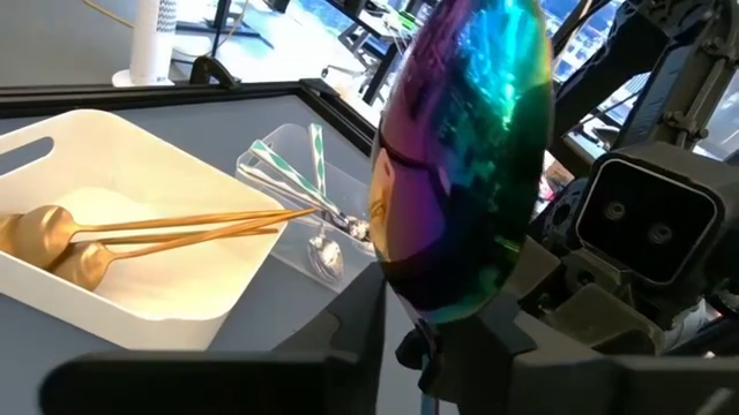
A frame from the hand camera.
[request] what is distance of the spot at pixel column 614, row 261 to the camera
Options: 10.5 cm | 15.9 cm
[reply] 15.9 cm
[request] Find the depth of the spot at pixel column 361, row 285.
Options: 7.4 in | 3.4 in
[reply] 3.4 in
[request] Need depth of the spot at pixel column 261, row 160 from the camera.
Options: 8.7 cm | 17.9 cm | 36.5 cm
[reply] 36.5 cm
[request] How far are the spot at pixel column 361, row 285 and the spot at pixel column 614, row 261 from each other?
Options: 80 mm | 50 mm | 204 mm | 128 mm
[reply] 128 mm
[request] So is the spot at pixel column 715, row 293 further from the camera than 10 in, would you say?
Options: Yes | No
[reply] No
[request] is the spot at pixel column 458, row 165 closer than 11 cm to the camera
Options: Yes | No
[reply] Yes
